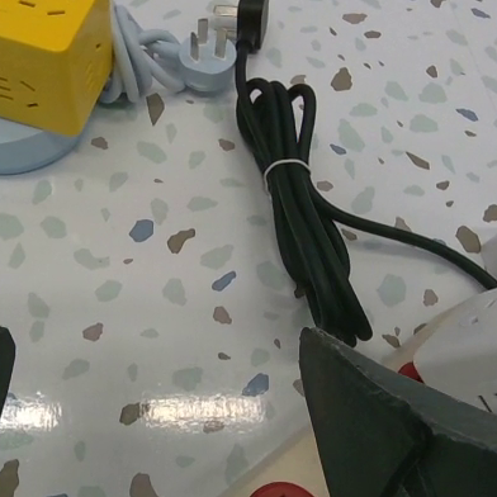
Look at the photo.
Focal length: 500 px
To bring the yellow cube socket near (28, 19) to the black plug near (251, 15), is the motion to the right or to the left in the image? Right.
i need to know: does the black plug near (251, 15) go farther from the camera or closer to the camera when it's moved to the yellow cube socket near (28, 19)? Closer.
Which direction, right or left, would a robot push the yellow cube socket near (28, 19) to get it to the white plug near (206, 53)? Right.
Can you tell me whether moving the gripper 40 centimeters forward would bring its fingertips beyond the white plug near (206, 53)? Yep.
